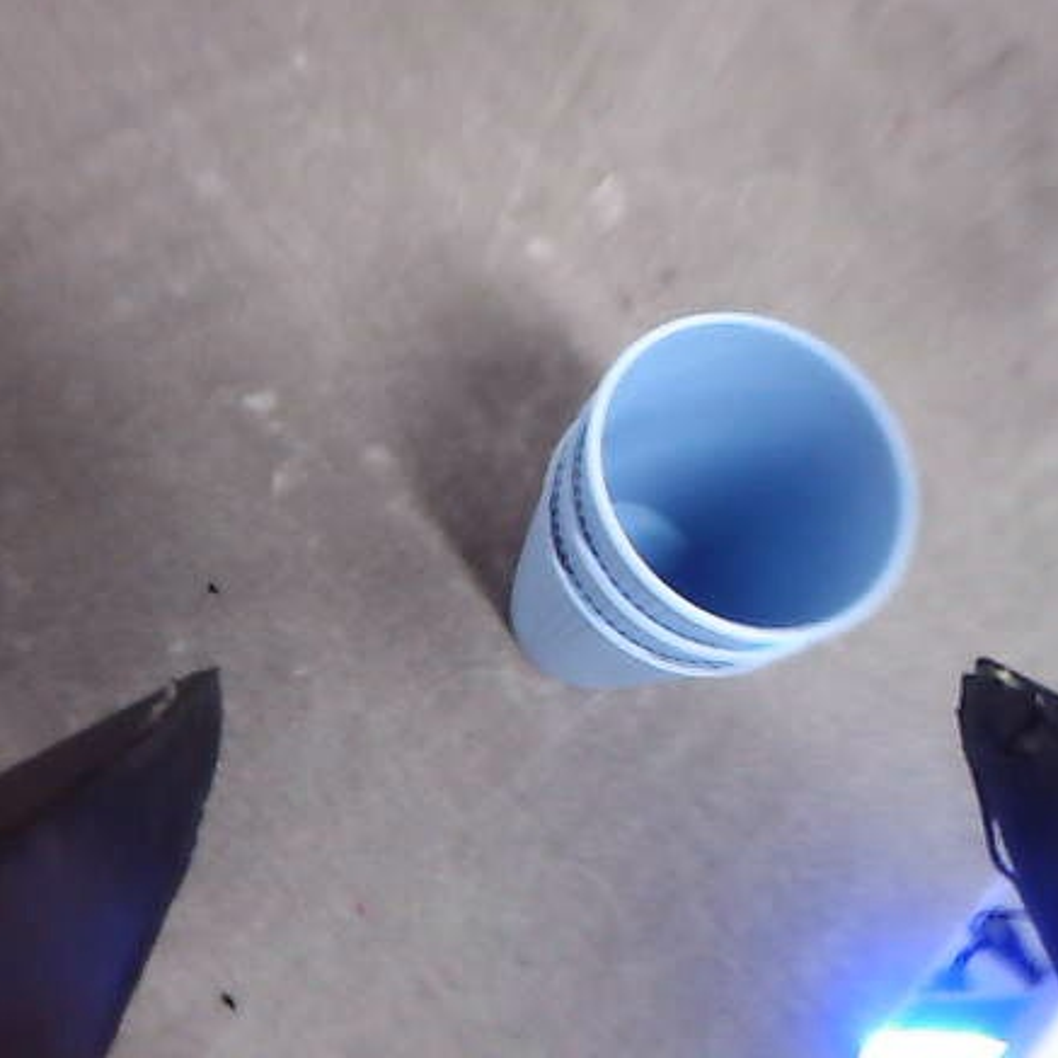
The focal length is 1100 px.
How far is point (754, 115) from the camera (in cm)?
49.8
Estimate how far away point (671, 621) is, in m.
0.25
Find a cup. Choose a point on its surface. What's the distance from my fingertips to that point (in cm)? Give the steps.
Where the fingertips would meet: at (605, 742), depth ≈ 12.3 cm
Cup: at (727, 514), depth ≈ 34.3 cm
Forward = object depth − fingertip depth = 34.3 − 12.3 = 22.0 cm
Right of the fingertips ≈ 4.0 cm
Down from the fingertips ≈ -1.8 cm
Total distance = √(forward² + right² + down²) = √(22.0² + 4.0² + (-1.8)²) = 22.4 cm
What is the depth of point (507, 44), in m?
0.48
